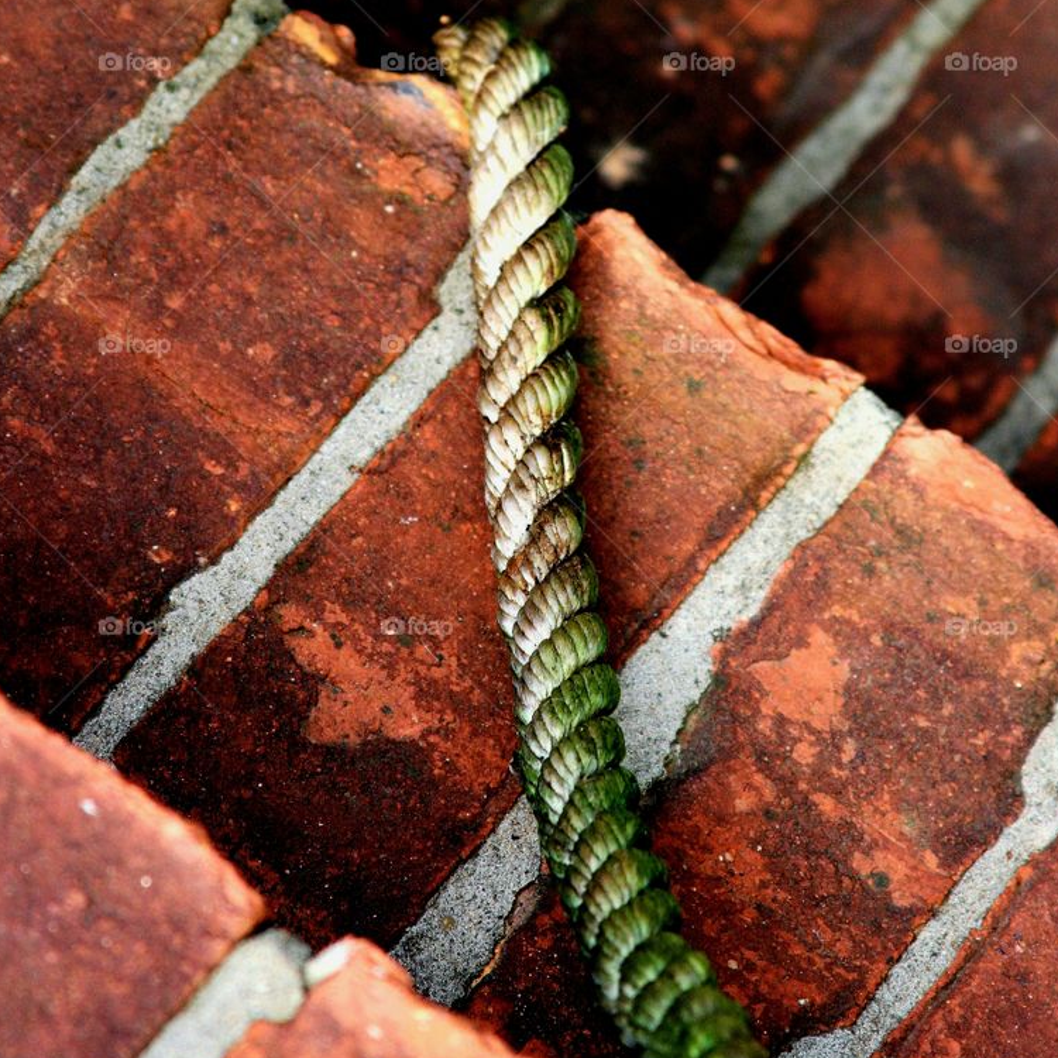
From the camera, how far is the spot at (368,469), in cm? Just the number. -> 35.8
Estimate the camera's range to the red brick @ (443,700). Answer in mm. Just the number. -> 352
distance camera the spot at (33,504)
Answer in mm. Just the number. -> 349
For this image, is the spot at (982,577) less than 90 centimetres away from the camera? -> yes
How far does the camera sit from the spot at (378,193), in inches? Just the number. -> 14.6
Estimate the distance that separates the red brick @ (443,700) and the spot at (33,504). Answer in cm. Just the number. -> 8.3
